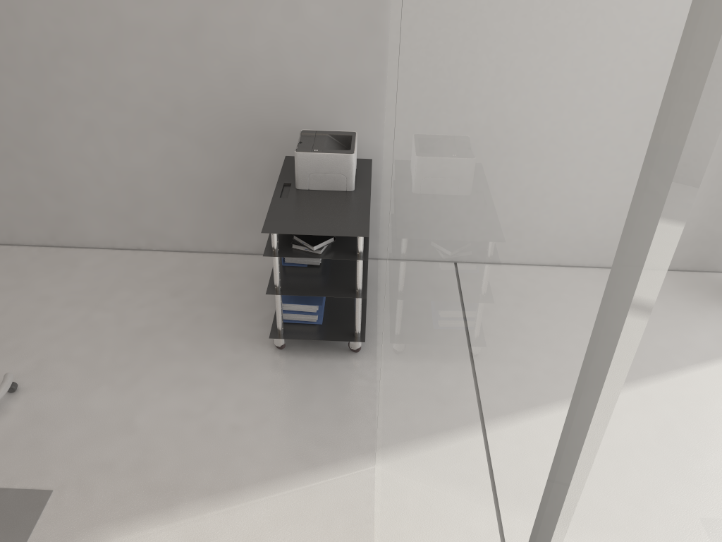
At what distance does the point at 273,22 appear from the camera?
3.74 m

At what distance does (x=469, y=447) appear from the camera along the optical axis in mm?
417

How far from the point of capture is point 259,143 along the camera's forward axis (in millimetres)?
4173

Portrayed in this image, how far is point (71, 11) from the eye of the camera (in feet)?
12.3

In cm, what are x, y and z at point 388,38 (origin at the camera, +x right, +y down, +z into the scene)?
(17, -140, 377)

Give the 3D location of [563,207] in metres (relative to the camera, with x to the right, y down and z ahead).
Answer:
(0.08, -0.02, 0.23)

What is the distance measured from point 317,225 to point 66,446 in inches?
66.9

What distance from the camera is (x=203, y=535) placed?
277 centimetres

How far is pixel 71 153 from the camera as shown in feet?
14.0

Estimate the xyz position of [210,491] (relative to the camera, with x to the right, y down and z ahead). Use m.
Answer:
(-0.71, 1.04, 2.96)

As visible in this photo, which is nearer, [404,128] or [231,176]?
[404,128]

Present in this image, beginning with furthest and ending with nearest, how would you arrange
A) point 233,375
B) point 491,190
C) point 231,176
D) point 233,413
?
point 231,176 > point 233,375 > point 233,413 > point 491,190

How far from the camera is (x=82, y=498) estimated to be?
9.55ft

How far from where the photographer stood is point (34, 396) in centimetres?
343

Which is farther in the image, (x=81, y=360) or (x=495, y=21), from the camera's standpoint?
(x=81, y=360)

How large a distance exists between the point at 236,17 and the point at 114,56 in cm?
82

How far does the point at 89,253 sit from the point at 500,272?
4769mm

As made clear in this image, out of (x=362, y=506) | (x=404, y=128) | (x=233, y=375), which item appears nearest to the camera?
(x=404, y=128)

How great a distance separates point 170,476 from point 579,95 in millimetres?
3158

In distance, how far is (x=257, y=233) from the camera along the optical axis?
457 cm

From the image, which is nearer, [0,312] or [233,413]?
[233,413]

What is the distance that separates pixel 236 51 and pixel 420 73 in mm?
3140

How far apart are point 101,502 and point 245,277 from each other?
187 centimetres
